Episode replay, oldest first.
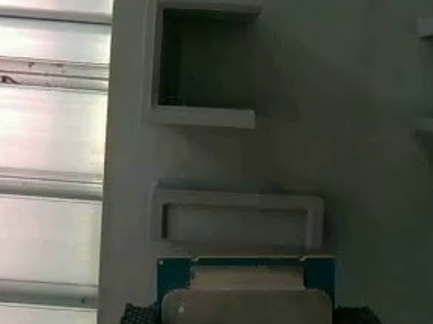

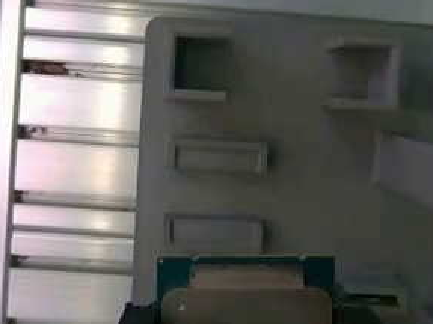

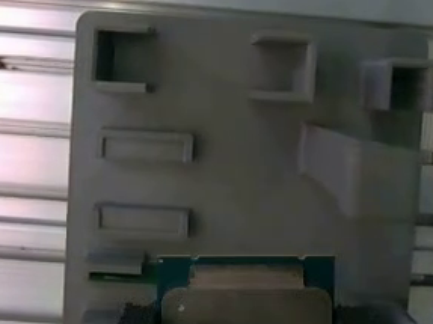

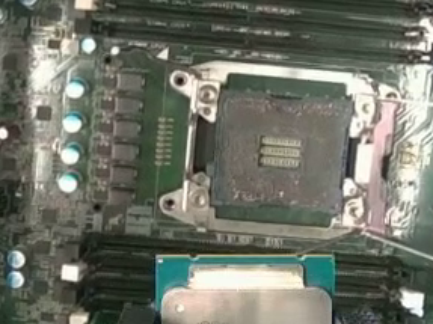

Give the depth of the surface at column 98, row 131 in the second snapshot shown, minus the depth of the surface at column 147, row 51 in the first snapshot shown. 0.192 m
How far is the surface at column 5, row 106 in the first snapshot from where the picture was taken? 0.211 m
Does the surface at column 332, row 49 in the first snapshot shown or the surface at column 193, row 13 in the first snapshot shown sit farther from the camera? The surface at column 332, row 49 in the first snapshot shown
